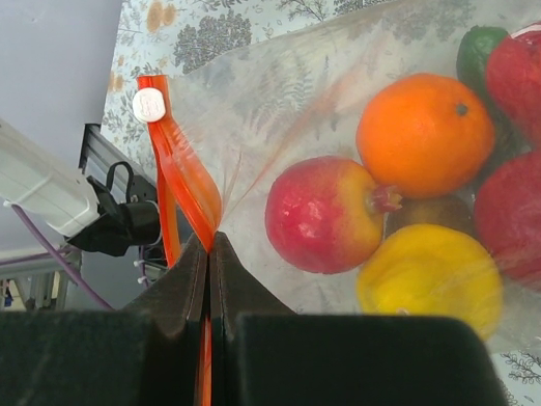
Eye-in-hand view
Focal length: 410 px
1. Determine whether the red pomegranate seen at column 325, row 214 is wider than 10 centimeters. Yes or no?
no
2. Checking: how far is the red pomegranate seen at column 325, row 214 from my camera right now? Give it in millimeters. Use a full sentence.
The red pomegranate seen at column 325, row 214 lies at roughly 243 millimeters from the camera.
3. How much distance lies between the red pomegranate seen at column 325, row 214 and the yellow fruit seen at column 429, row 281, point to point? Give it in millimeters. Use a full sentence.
The estimated distance from the yellow fruit seen at column 429, row 281 to the red pomegranate seen at column 325, row 214 is 65 millimeters.
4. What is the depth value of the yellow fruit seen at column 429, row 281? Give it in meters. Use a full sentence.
Seen from the camera, the yellow fruit seen at column 429, row 281 lies at a depth of 0.214 meters.
